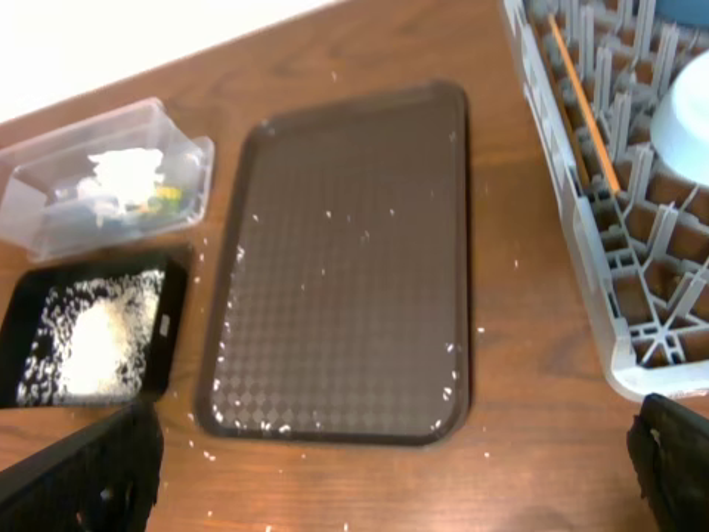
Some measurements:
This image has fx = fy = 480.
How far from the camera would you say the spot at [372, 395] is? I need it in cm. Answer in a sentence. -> Its depth is about 45.9 centimetres.
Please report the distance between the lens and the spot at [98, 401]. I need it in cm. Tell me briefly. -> 60.0 centimetres or so.
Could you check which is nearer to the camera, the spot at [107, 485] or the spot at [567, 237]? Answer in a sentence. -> Pretty sure it's the spot at [107, 485].
